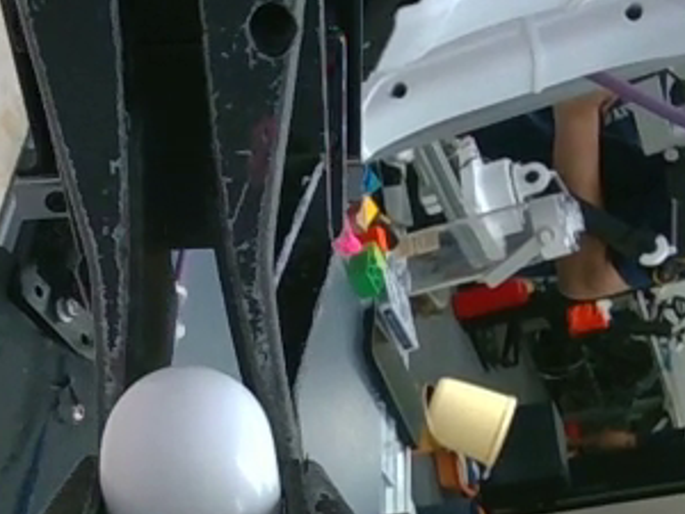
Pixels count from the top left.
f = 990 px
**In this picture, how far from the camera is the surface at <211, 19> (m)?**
Looks like 0.165 m.

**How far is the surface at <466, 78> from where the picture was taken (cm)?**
I'd estimate 45.2 cm.

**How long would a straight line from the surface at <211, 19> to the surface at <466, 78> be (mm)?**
That's roughly 299 mm.

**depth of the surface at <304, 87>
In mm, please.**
190 mm from the camera.

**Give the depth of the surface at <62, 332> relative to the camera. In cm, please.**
48.9 cm from the camera.

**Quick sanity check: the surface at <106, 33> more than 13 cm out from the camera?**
yes

